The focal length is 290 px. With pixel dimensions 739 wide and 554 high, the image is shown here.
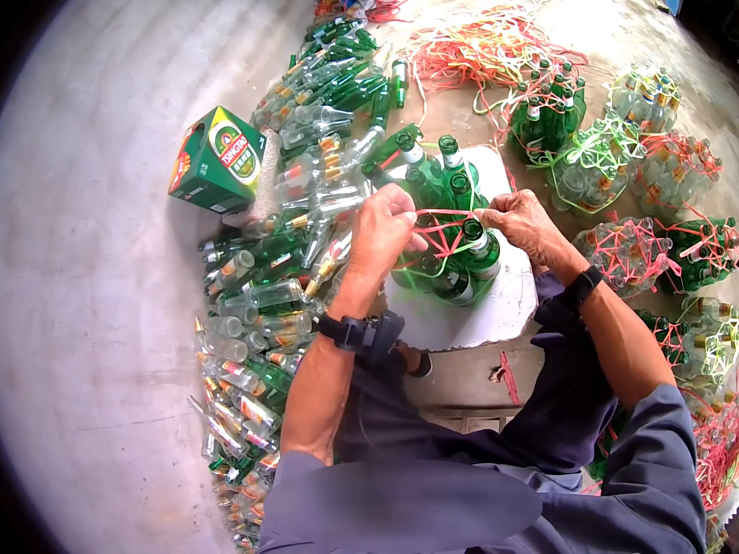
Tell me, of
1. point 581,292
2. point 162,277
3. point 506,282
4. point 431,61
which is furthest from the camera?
point 431,61

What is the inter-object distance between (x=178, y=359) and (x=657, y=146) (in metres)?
1.702

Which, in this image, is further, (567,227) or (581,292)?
(567,227)

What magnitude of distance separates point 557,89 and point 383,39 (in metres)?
1.009

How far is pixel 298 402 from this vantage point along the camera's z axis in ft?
0.976

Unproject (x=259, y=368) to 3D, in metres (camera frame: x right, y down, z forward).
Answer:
(-0.344, 0.279, 0.803)

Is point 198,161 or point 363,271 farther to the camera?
point 198,161

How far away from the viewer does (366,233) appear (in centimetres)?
30.5

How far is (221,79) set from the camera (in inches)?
35.26

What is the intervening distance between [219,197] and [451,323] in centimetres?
85.1

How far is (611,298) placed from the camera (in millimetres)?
230

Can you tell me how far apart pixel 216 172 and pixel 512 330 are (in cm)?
94.3

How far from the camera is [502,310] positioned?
0.539 metres

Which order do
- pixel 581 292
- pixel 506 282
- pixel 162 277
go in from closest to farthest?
1. pixel 581 292
2. pixel 506 282
3. pixel 162 277

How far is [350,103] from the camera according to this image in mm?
987

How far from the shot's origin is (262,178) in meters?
0.997

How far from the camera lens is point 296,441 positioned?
0.286 m

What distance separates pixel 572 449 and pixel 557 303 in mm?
229

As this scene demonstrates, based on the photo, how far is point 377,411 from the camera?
448 millimetres

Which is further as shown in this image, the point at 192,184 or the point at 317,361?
the point at 192,184

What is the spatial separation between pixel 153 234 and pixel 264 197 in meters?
0.460

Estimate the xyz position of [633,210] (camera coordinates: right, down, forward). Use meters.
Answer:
(0.802, -0.212, 0.576)

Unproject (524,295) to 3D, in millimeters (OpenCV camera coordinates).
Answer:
(318, 38, 524)
